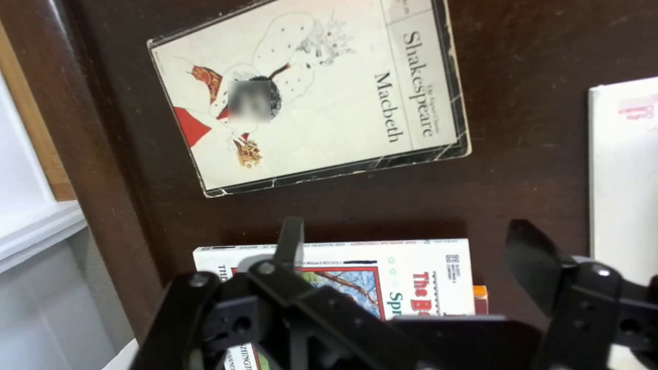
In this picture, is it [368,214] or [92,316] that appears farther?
[92,316]

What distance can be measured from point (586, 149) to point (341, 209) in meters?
0.147

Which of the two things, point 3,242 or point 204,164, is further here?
point 3,242

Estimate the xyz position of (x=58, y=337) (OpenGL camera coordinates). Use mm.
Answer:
(-988, -548, -1365)

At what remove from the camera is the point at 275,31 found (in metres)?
0.214

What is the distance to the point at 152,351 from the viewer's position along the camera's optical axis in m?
0.082

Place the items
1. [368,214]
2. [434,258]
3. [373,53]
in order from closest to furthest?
[373,53] → [434,258] → [368,214]

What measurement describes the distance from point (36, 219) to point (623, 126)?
5.079 feet

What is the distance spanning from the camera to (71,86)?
26.4cm

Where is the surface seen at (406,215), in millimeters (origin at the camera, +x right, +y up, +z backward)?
(49, -19, -248)

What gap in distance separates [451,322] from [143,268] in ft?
0.949

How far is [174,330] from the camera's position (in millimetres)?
88

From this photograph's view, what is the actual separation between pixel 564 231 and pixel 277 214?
185mm

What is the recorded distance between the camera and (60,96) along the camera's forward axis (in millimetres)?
263

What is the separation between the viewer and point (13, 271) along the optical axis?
4.031 ft

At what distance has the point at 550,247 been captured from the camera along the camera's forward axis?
0.129 m

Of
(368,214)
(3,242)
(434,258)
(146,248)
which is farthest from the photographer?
(3,242)

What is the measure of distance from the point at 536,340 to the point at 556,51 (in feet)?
0.530

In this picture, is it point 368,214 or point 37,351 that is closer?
point 368,214

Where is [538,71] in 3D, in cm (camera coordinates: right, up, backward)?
(10.8, 6.0, -19.7)

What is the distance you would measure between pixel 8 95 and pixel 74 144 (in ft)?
4.446

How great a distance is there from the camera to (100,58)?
268mm

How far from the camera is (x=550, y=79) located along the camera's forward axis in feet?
0.645
